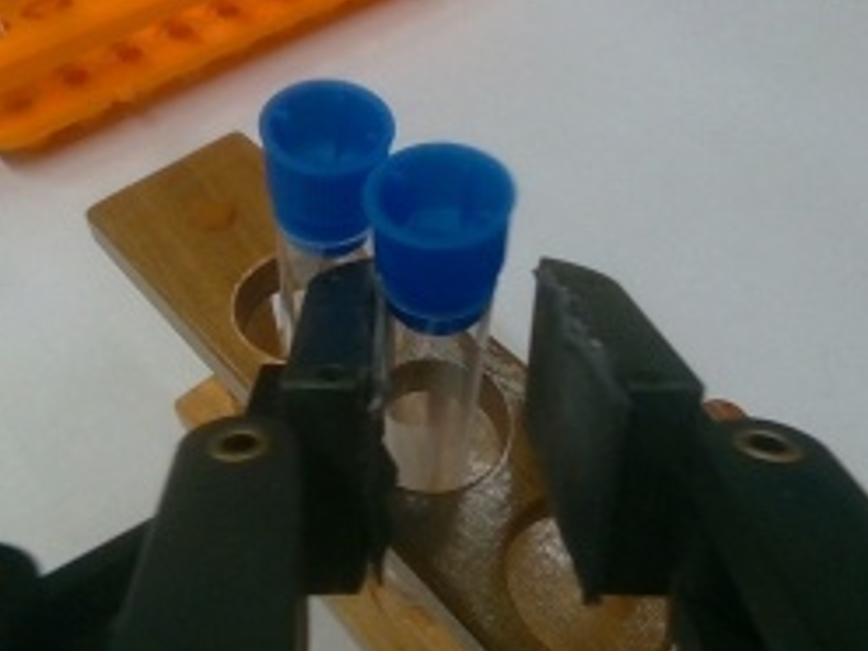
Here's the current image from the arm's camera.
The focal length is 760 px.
**Compute the real length of the blue cap @ column 439, row 190. Report lengths in cm. Round it.**
Roughly 2 cm

**What gripper opening do I need for the blue cap @ column 439, row 190? Report lengths in cm. Round it.**
Roughly 1 cm

**i need the depth for the blue cap @ column 439, row 190
Report lengths in cm. Round it.**
Roughly 8 cm

